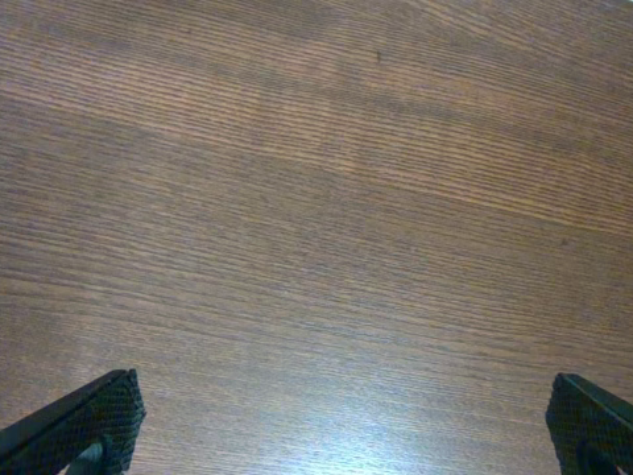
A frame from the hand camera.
Q1. The spot at pixel 280,236 — depth? A rough figure will do. Don't use digits.
A1. two hundred forty-seven millimetres

Q2. Depth estimate for the spot at pixel 487,401, please. A rough figure will do. Don't use digits.
A2. two hundred sixty-two millimetres

Q3. Checking: how far is the spot at pixel 313,359 from my camera right now? A rough figure will do. Don't use digits.
A3. two hundred fifty millimetres

